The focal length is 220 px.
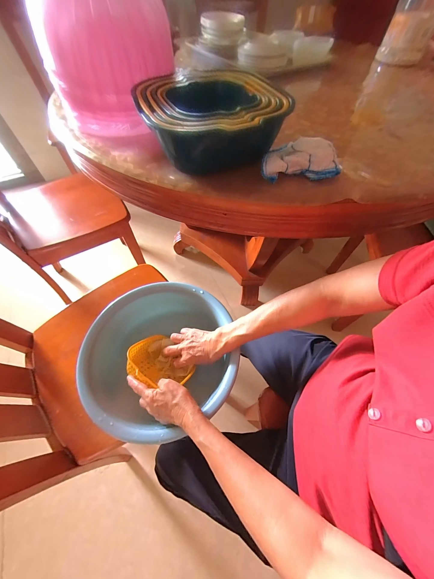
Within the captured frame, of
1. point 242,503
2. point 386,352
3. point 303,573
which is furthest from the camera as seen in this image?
point 386,352

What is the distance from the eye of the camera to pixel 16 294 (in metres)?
1.39

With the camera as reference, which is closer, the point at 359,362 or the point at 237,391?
the point at 359,362

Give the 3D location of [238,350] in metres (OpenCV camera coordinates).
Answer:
(0.042, 0.121, 0.430)

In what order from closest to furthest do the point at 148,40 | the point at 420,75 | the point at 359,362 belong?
the point at 359,362 → the point at 148,40 → the point at 420,75

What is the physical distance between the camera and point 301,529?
8.52 inches

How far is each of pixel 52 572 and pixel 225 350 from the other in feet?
2.97

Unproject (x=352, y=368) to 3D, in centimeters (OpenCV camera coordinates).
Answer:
(19.8, 11.6, 31.9)

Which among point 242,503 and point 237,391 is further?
point 237,391

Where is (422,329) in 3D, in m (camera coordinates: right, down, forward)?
(0.223, 0.043, 0.238)

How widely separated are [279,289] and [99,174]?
1374mm

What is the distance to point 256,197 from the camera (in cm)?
35.9

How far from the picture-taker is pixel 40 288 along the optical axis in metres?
1.46

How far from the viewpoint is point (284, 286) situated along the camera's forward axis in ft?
5.27

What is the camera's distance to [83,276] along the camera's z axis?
4.652ft

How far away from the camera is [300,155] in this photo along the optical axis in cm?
35.1

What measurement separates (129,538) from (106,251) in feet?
4.39

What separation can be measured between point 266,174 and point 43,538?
3.851ft

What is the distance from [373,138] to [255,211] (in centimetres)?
34.7

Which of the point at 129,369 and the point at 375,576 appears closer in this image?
the point at 375,576

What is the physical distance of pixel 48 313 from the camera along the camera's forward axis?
152.8cm

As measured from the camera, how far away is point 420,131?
19.03 inches

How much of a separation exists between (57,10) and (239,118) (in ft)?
1.06
